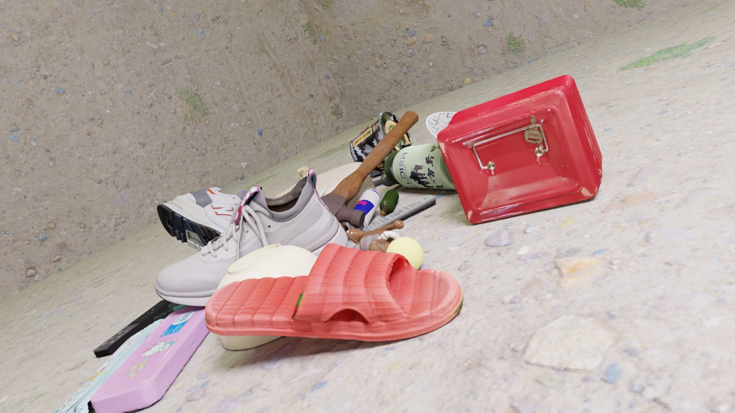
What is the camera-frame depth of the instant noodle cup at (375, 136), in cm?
123.8
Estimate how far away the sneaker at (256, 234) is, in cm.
70.2
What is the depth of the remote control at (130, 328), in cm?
81.3
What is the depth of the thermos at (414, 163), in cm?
90.2
